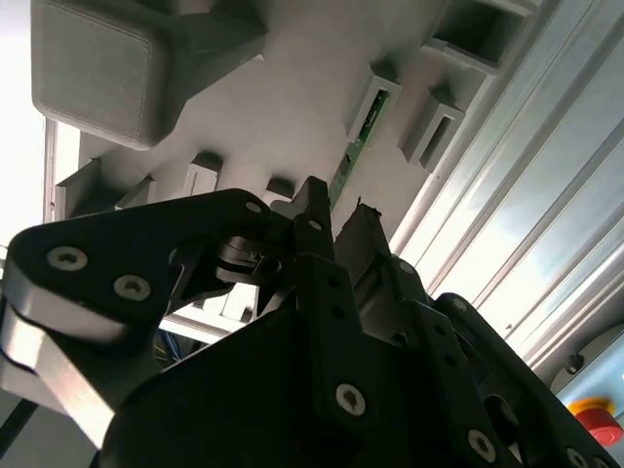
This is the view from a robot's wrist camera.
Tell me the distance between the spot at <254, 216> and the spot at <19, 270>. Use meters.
0.058 metres
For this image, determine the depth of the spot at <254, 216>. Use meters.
0.110 metres
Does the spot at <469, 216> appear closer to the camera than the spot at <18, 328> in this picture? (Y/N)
N
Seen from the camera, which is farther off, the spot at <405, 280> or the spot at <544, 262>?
The spot at <544, 262>
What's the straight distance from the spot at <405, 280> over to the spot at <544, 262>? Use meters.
0.206 metres
